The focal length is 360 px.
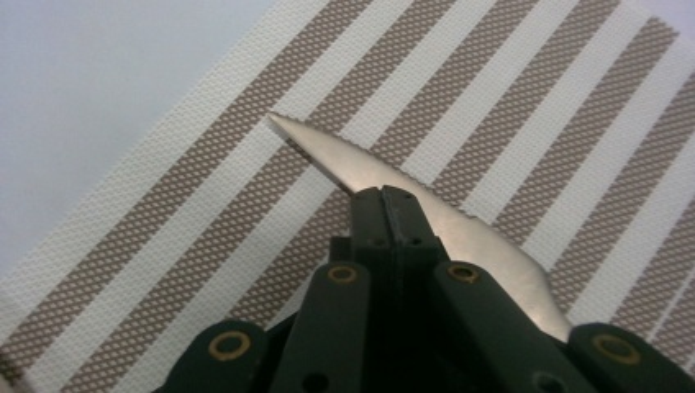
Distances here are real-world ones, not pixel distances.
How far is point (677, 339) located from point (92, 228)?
18.2cm

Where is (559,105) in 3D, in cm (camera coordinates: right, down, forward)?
(7.2, -3.1, 12.1)

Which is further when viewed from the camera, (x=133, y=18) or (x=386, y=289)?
(x=133, y=18)

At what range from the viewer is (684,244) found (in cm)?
11.3

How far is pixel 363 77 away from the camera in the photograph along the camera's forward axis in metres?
0.120

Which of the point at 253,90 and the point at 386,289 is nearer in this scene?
the point at 386,289

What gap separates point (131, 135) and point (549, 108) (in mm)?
139

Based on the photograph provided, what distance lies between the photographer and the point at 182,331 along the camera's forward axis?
0.345ft

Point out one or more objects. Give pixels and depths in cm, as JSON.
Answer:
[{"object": "table knife", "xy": [386, 176], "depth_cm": 11.3}]

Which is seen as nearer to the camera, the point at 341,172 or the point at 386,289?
the point at 386,289

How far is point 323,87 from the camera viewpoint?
12.0 cm

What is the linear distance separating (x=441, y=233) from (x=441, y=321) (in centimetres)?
2.7

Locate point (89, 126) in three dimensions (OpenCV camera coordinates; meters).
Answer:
(-0.084, -0.023, 0.115)

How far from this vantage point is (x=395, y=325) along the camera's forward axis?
0.251 feet

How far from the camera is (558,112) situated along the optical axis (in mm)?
120

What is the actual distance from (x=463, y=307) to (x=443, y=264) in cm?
1.5

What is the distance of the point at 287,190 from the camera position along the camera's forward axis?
0.113 m

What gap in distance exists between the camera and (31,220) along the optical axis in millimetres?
110
